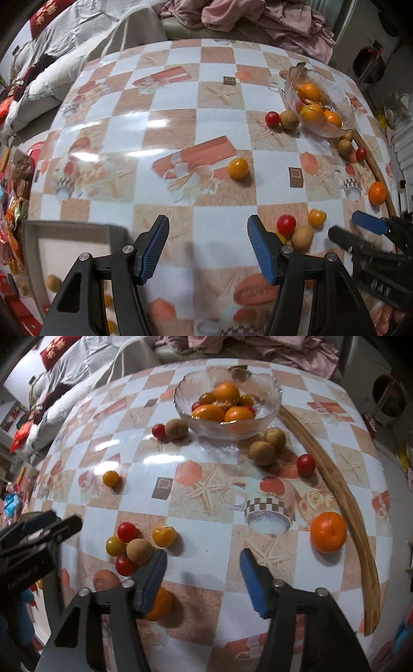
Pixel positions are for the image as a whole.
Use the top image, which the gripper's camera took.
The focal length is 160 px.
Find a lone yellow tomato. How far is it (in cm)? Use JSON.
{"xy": [238, 168], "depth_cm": 15.7}
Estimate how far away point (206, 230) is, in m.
0.153
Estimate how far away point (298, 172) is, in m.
0.173
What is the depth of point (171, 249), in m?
0.146
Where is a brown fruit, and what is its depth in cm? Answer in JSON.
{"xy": [303, 236], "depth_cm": 12.9}
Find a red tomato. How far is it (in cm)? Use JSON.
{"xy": [286, 224], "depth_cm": 13.6}
